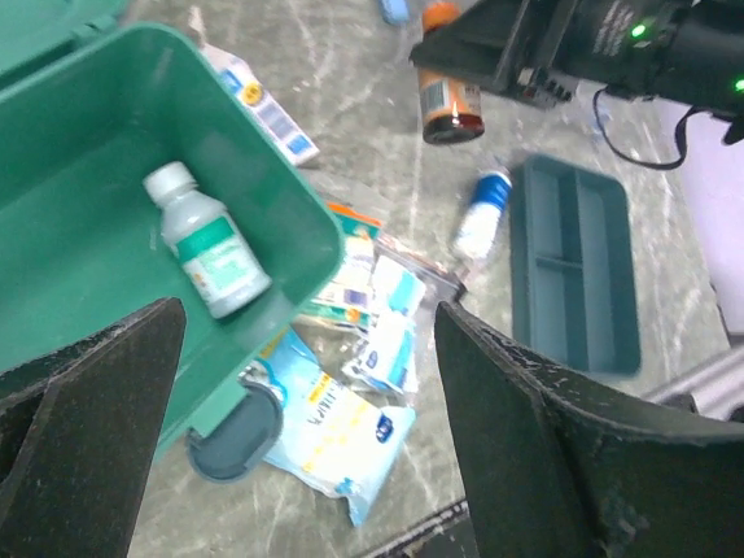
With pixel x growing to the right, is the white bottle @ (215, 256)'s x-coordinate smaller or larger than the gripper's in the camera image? smaller
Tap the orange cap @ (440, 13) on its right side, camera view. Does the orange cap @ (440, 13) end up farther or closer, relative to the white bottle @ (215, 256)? closer
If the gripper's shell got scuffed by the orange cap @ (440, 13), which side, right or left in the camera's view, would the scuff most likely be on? right
